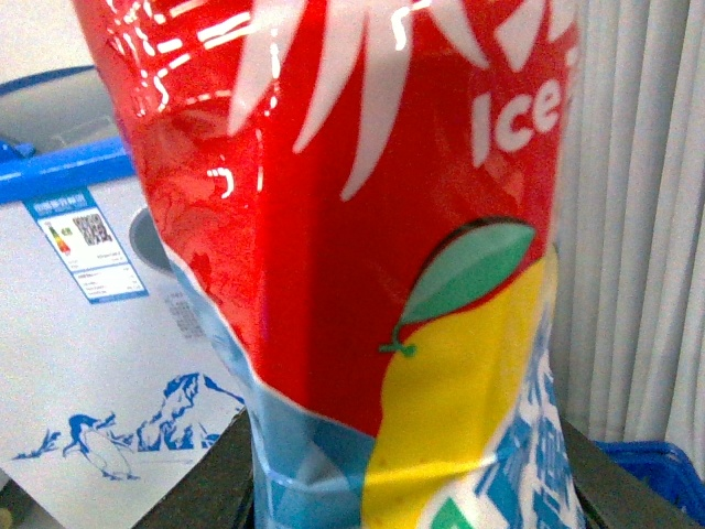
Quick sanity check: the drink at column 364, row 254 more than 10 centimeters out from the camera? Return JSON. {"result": false}
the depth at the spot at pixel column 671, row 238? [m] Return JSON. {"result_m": 0.446}
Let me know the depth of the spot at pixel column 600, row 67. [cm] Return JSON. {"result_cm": 47.4}
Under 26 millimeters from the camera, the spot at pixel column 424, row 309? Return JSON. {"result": false}
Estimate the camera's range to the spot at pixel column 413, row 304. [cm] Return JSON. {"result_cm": 6.0}
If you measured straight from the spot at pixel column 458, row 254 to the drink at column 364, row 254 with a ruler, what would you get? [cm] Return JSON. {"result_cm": 1.3}
